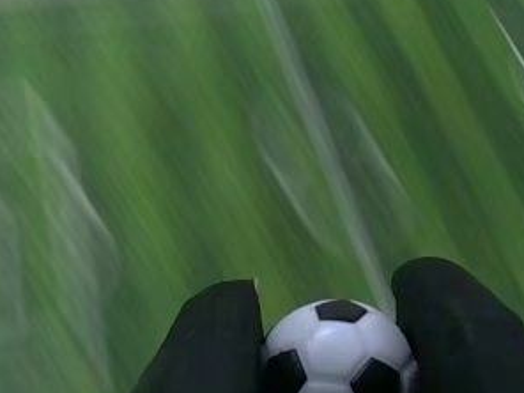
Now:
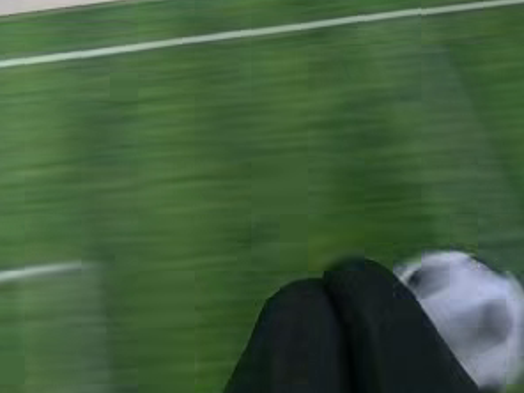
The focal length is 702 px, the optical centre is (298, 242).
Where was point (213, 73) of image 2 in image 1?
[141, 39]
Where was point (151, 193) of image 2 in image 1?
[102, 110]
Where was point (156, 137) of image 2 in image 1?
[105, 77]
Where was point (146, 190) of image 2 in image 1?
[99, 108]
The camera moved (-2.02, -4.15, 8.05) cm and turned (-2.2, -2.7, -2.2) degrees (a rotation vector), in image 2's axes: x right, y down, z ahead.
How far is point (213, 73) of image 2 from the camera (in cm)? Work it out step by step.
In image 1: (141, 39)
Lens distortion: small
Corrected for the turn = (141, 39) rotated by (2.2, 2.7, 2.2) degrees = (182, 6)
Parallax in y = 6 - 73 = -67 px
Pixels from centre = 6 - 242 = -236 px
Depth = (focal length * move down - pixels from centre * move ahead) / parallax = (702 * (-4.15) - (-236) * 8.05) / (-67) = (-2913.3 - (-1899.8)) / (-67) = -1013.5 / (-67) = 15.1 cm
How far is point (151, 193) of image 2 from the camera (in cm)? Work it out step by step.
In image 1: (102, 110)
Lens distortion: small
Corrected for the turn = (102, 110) rotated by (2.2, 2.7, 2.2) degrees = (141, 77)
Parallax in y = 77 - 193 = -116 px
Pixels from centre = 77 - 242 = -165 px
Depth = (focal length * move down - pixels from centre * move ahead) / parallax = (702 * (-4.15) - (-165) * 8.05) / (-116) = (-2913.3 - (-1328.25)) / (-116) = -1585.05 / (-116) = 13.7 cm
